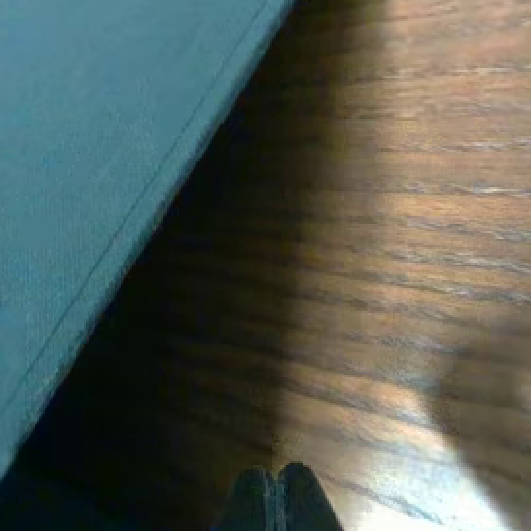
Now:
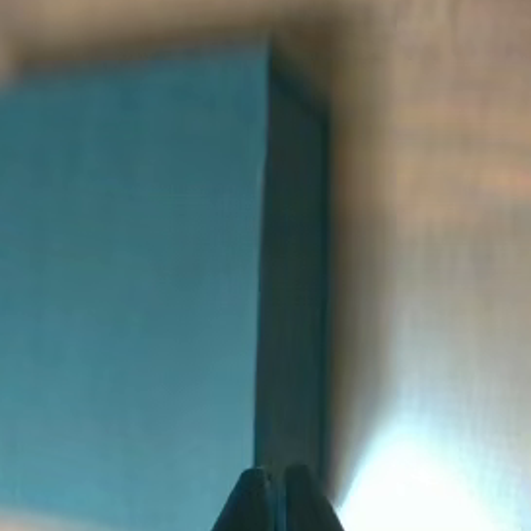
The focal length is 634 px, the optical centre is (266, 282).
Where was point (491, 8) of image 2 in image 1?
out of view
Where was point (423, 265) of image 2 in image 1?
out of view
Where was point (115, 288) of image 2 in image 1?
out of view
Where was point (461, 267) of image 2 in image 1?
out of view
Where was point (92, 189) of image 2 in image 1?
out of view
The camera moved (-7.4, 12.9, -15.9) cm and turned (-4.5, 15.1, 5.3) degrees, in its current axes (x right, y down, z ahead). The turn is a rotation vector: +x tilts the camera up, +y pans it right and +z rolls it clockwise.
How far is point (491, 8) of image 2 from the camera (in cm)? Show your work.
Match in image 1: out of view, so can't triangulate
Depth by eye ≈ 27.6 cm
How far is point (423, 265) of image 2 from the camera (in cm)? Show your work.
Match in image 1: out of view, so can't triangulate
Depth by eye ≈ 28.6 cm
